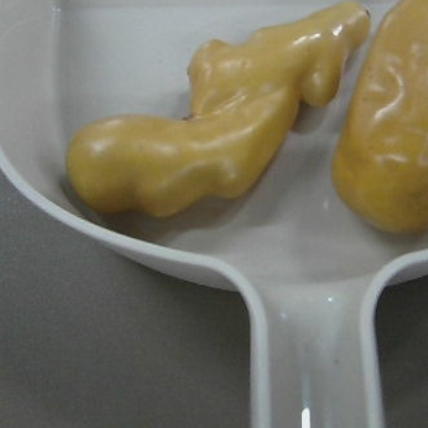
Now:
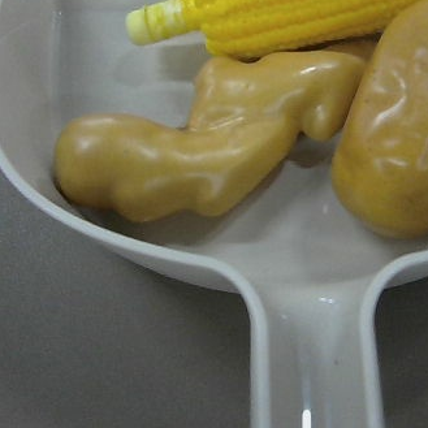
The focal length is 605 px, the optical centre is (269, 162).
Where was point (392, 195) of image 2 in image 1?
moved
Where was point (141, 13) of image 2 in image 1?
moved
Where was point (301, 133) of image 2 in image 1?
moved
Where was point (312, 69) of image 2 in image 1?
moved
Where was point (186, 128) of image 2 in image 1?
moved
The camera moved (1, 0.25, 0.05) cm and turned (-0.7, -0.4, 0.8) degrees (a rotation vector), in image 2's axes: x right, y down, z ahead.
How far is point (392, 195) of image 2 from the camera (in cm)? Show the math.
In image 1: it moved, so can't triangulate
Depth: about 19.3 cm
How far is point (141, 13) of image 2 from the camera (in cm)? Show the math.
In image 1: it moved, so can't triangulate
Depth: about 23.7 cm
